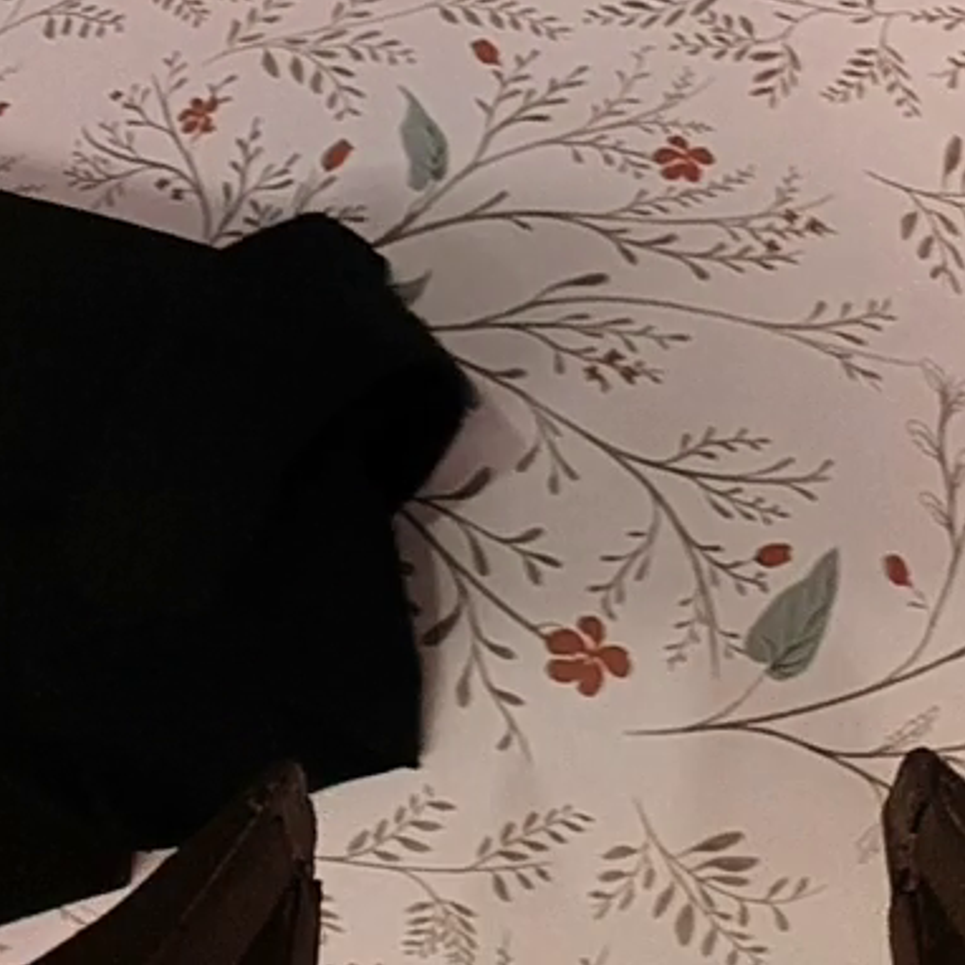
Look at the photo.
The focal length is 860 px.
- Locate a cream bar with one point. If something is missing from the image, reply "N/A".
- N/A
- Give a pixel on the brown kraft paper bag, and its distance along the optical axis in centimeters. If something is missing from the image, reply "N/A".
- N/A
